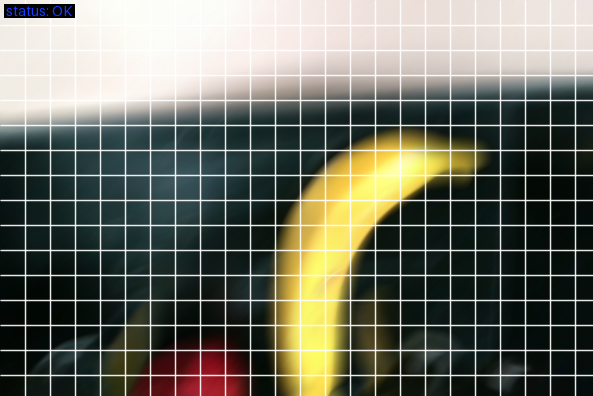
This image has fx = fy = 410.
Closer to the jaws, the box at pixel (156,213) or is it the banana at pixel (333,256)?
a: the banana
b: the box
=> a
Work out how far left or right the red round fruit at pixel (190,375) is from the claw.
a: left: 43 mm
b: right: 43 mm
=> a
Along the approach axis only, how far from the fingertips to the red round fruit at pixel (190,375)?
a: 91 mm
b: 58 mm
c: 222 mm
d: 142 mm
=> b
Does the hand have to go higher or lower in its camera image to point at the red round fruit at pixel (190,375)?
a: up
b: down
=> b
